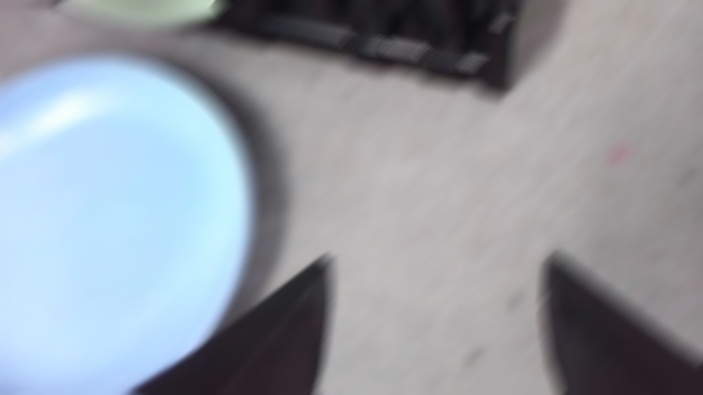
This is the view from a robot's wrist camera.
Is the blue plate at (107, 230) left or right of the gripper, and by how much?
18.0 cm to the left
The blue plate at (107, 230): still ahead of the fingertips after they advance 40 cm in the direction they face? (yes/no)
no
